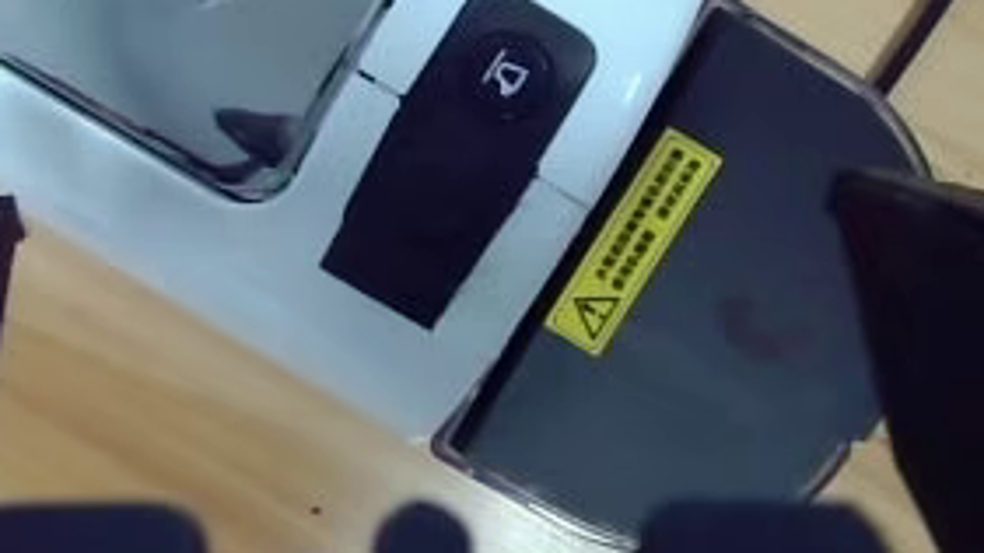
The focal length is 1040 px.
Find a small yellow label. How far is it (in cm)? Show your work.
Location: (663, 190)
Edges: (569, 342), (695, 144)
Size in pixels = √((695 − 569)² + (342 − 144)²) = 235 px
Real size ≈ 4.5 cm
Distance = focal length × real size / size in pixels = 1040 × 4.5 / 235 = 19.9 cm
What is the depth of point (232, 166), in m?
0.151
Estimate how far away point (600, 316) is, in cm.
20.0
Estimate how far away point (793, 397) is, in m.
0.199
